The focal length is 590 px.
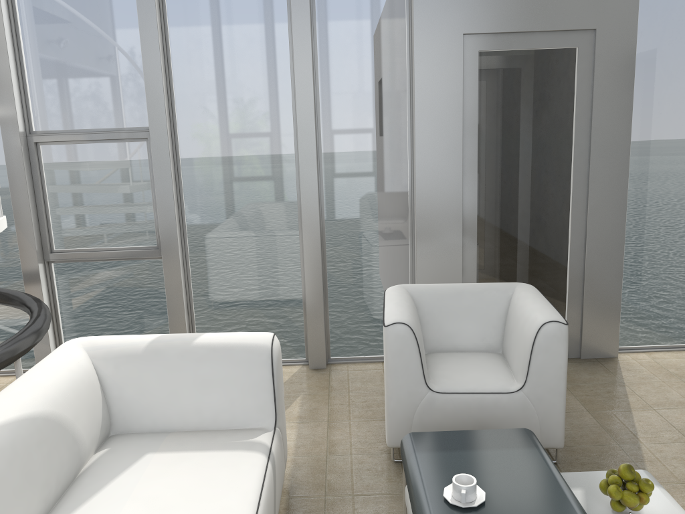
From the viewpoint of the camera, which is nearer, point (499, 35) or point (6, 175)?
point (499, 35)

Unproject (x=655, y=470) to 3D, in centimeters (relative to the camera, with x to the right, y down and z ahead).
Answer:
(141, 96, 268)

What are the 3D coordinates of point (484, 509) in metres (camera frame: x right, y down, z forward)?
(0.44, 0.78, 1.83)

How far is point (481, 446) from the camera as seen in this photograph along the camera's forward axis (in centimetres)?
219

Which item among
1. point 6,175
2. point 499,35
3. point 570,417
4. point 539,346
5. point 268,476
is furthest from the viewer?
point 6,175

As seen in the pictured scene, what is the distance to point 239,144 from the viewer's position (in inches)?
150

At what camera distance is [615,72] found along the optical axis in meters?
3.61

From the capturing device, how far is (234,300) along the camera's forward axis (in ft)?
13.1

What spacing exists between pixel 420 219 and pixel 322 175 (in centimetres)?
69

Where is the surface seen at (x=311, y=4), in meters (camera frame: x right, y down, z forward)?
(-0.19, -1.53, 3.60)

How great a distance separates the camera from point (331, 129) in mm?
3784

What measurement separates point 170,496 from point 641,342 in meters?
3.39

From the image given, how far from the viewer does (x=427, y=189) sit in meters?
3.75

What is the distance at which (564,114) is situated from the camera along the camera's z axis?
369 cm

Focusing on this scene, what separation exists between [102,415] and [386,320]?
126 centimetres

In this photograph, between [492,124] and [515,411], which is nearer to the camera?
[515,411]

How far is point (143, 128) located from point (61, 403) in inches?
84.9

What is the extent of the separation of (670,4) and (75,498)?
4097mm

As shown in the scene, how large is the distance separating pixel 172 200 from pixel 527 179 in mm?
2258

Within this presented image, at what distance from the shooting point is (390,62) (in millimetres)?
3705

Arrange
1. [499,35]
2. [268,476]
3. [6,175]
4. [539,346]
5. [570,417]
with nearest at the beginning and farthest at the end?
[268,476], [539,346], [570,417], [499,35], [6,175]

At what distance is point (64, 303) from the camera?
13.1 ft

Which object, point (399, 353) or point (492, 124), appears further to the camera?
point (492, 124)
